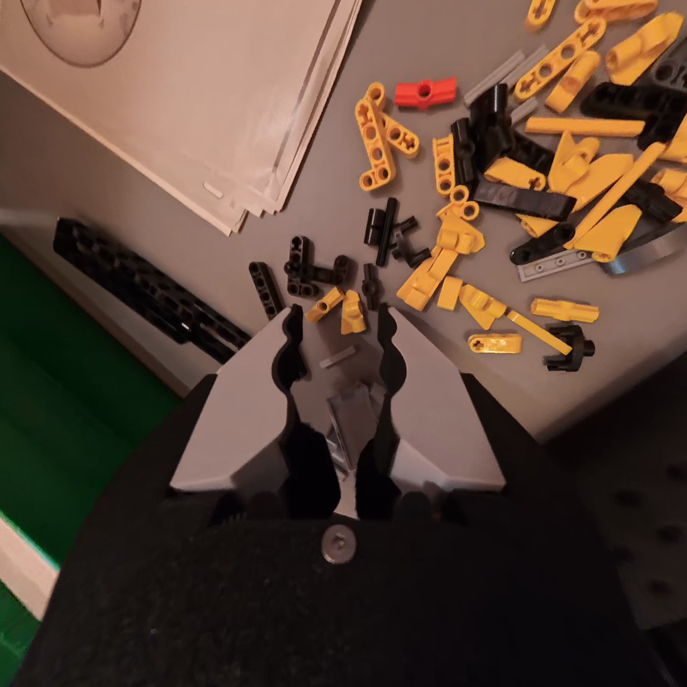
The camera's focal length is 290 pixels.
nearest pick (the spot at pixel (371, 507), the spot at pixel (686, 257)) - The spot at pixel (686, 257).
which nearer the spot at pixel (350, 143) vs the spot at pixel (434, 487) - The spot at pixel (434, 487).
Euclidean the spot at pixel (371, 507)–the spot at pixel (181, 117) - 25.1 centimetres.
